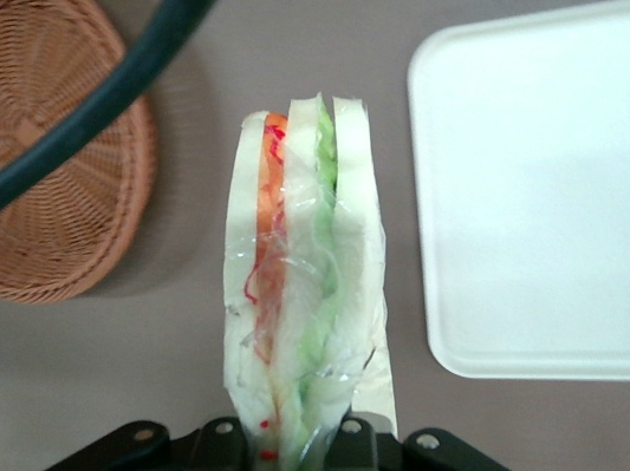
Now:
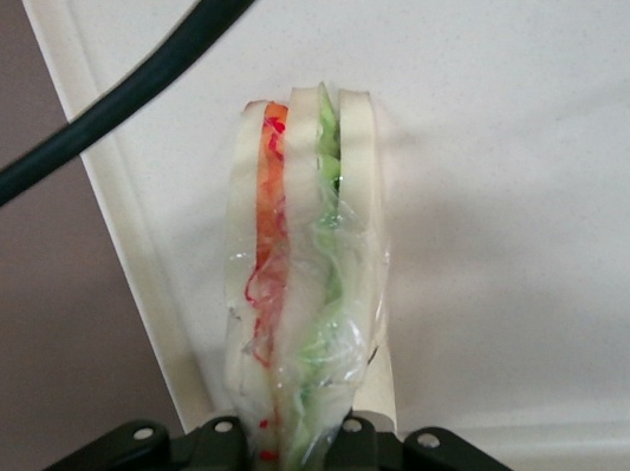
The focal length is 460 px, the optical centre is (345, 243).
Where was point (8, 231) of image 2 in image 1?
hidden
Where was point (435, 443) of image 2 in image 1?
on the gripper
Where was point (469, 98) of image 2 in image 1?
out of view
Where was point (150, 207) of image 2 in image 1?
[439, 198]
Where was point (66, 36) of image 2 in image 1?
[418, 96]
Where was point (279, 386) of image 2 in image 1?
moved
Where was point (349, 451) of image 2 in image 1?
on the gripper
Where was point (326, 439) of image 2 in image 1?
on the gripper
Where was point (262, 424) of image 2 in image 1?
on the gripper
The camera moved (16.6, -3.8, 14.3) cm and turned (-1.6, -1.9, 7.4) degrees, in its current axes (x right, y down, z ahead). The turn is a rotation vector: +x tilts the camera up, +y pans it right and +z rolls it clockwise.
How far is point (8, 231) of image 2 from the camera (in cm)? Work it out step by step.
In image 1: hidden, so can't triangulate
Estimated depth ≈ 23.4 cm
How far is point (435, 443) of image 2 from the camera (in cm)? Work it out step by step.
In image 1: it moves with the camera, so can't triangulate
Estimated depth ≈ 10.7 cm
